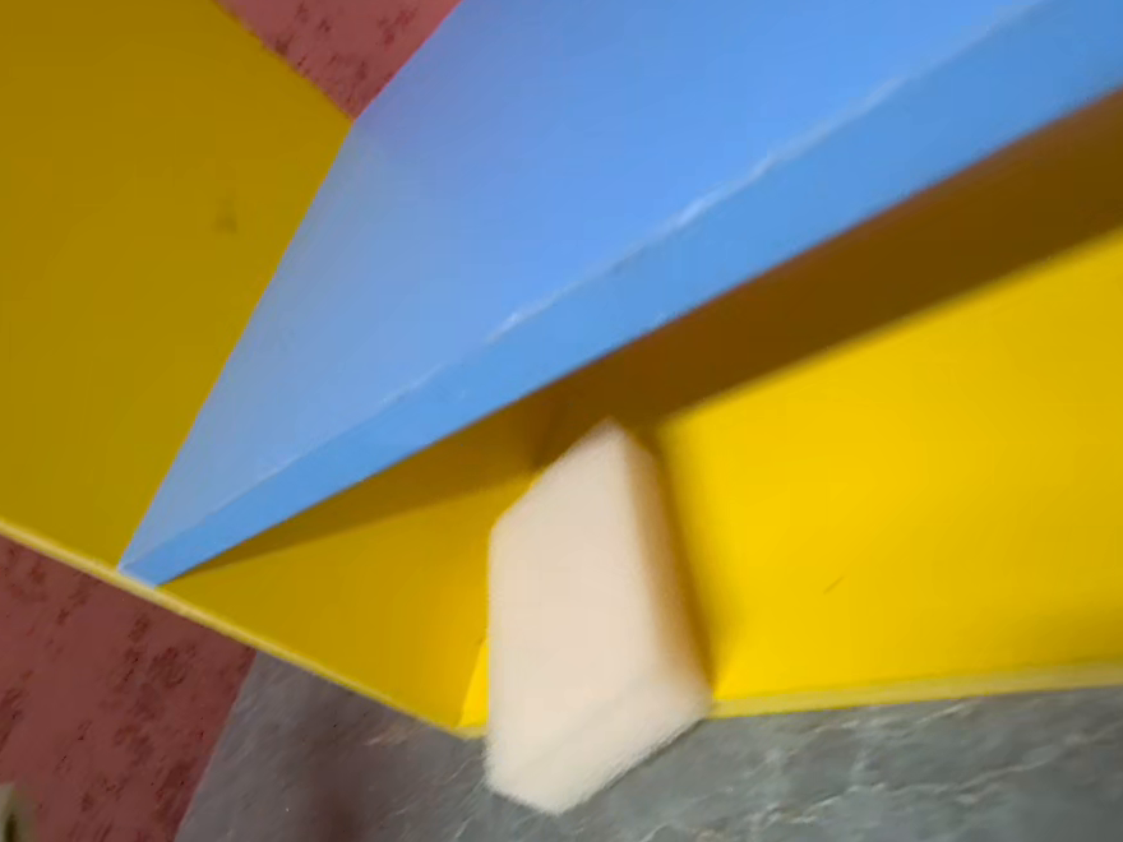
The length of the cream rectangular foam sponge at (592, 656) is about 10.9 centimetres.
